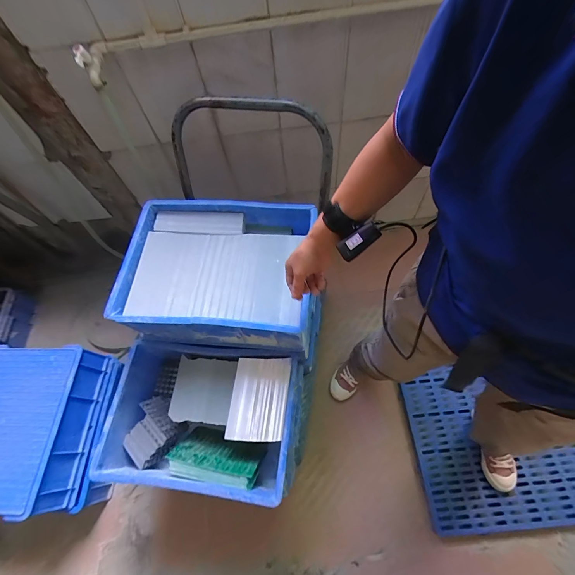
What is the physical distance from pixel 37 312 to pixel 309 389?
121.8 centimetres

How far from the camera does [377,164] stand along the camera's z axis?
1.450 feet

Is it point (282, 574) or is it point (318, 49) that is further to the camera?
point (282, 574)

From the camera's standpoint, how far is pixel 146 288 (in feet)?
2.52

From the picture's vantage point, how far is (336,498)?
1.05 m

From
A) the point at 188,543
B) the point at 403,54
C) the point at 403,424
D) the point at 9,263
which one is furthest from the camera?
the point at 9,263

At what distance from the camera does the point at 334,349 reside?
126.0 cm

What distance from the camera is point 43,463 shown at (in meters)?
0.86

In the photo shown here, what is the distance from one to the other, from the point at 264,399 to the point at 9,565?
1090 mm

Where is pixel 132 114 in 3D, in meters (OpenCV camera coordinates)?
(-0.438, -0.487, 0.874)

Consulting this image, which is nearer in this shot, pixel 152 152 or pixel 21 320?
pixel 152 152

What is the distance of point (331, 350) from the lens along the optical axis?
1259mm

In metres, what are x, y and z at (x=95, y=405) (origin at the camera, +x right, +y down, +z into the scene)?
(-0.646, 0.399, 1.043)

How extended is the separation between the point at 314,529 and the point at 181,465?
22.24 inches

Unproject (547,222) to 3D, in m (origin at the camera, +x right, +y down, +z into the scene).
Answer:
(0.161, -0.040, 0.191)

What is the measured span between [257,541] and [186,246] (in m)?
0.96

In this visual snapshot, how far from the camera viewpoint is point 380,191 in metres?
0.47

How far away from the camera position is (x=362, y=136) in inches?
42.52

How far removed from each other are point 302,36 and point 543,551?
1.58 metres

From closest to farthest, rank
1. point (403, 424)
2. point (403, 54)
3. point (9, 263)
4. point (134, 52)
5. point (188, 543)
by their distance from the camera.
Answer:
1. point (134, 52)
2. point (403, 54)
3. point (188, 543)
4. point (403, 424)
5. point (9, 263)

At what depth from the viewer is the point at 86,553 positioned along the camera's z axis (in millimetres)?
1021

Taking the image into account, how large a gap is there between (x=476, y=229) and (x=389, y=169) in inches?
9.39

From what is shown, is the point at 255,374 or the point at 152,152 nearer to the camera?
the point at 255,374
